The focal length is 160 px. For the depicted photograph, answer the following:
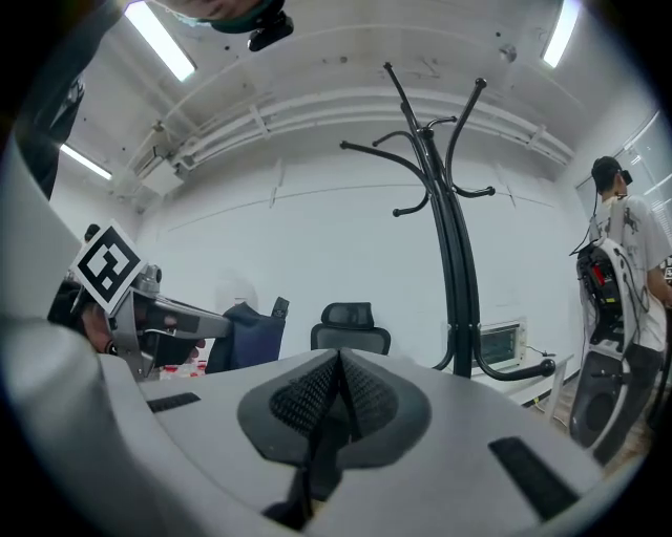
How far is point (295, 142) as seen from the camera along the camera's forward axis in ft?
5.459

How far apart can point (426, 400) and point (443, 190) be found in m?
0.333

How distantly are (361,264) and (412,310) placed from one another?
0.513 meters

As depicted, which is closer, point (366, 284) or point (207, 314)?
point (207, 314)

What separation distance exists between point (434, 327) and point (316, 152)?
209.4 centimetres

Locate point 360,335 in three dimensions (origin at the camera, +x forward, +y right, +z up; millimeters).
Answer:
(920, 128, -395)

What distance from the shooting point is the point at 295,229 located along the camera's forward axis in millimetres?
1370

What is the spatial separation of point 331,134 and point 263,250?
5.343 feet

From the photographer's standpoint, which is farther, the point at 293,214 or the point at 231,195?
the point at 231,195

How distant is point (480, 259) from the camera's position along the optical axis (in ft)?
3.549

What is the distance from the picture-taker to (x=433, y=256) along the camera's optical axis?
1148 mm

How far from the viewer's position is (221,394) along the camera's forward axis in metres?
0.046

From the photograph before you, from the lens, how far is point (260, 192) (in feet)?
5.083

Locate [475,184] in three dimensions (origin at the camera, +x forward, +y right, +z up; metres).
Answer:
(1.233, 1.415, 0.903)

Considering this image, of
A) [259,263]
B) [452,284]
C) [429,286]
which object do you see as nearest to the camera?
[452,284]

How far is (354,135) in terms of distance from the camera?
155.8 cm

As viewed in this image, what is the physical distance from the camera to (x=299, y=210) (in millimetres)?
1410

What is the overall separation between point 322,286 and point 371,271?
39.2 centimetres

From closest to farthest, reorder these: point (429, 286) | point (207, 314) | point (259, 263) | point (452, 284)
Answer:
point (207, 314), point (452, 284), point (429, 286), point (259, 263)

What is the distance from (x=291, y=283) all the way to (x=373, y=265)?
0.673 metres

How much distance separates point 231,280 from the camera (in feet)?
3.667

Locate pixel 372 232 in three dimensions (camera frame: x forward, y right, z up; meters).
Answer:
(1.260, 0.267, 0.310)

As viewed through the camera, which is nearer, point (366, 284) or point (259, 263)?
point (366, 284)
